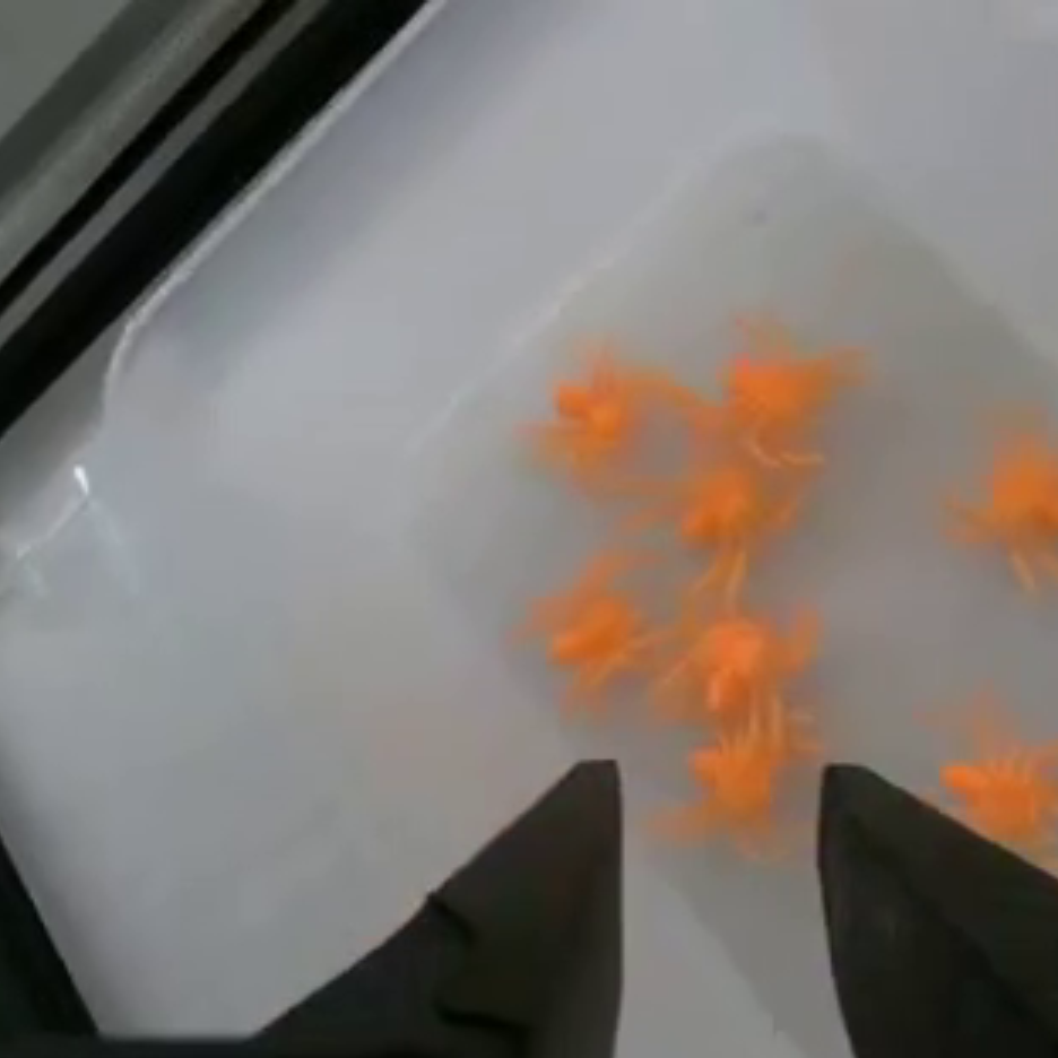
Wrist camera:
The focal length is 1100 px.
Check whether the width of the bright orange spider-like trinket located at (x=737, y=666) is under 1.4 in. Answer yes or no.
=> Yes
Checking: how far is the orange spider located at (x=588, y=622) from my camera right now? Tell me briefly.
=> Estimated at 8.0 in.
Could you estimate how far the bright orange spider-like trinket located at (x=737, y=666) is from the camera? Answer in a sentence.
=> I'd say 7.6 in.
